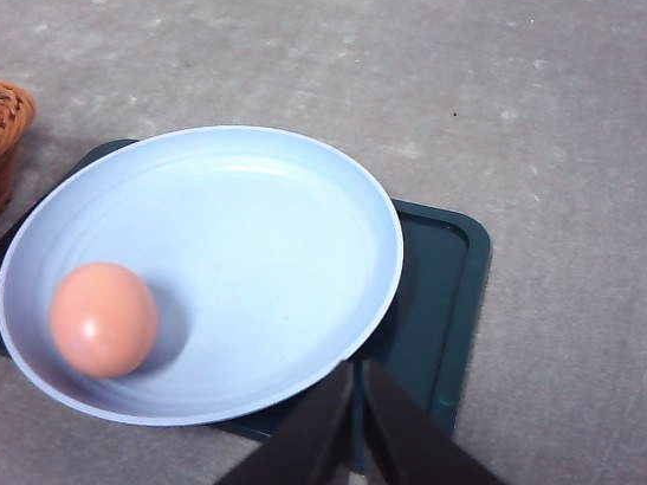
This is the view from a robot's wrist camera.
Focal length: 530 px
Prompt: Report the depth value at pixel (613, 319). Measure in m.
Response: 0.275 metres

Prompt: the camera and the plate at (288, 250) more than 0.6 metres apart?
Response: no

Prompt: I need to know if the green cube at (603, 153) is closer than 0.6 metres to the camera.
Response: I can't answer that: there isn't a green cube in the photo.

